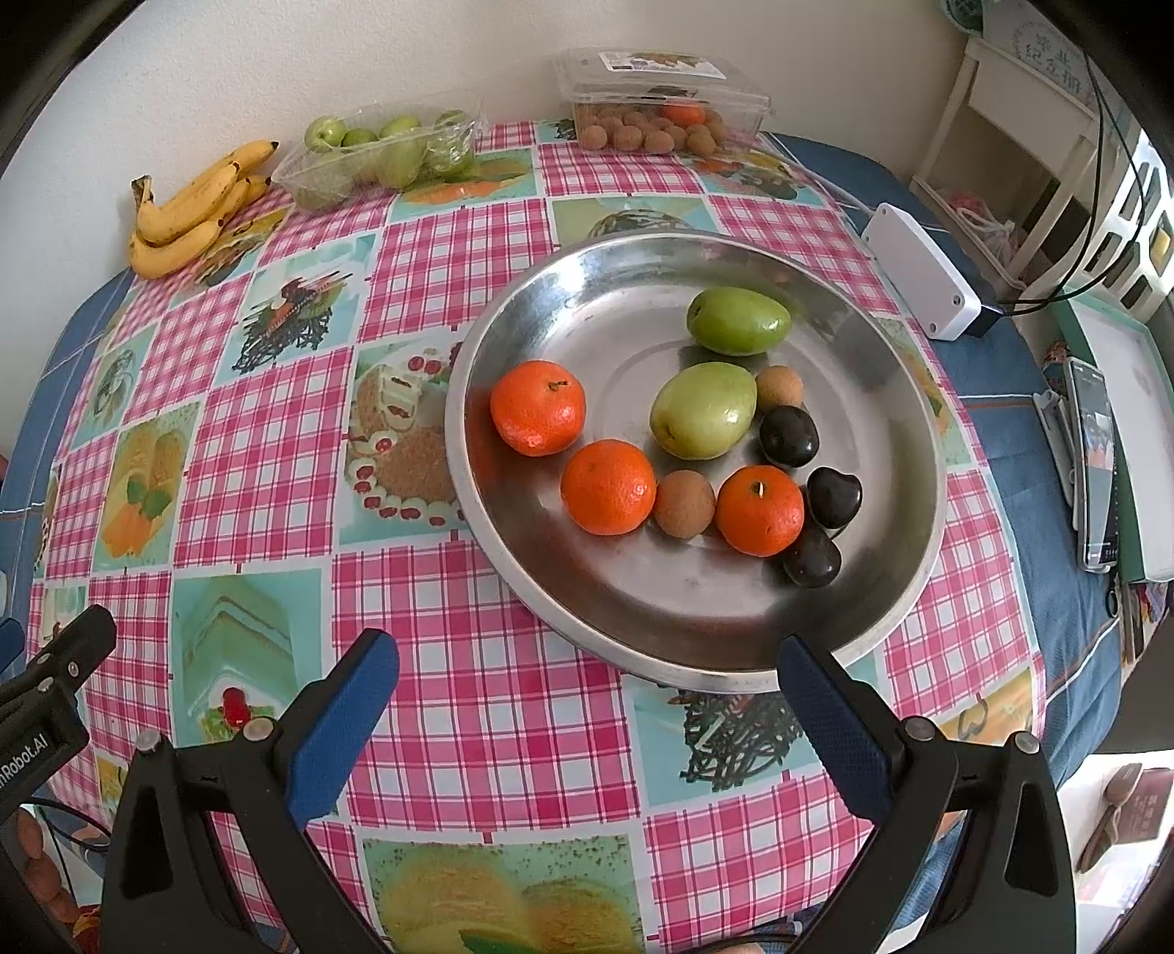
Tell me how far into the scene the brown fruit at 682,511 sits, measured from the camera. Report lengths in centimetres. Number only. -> 16.7
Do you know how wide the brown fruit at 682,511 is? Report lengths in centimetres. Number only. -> 2.3
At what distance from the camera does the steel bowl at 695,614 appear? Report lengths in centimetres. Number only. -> 17.0
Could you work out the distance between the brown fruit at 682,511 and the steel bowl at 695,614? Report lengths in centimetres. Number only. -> 4.1
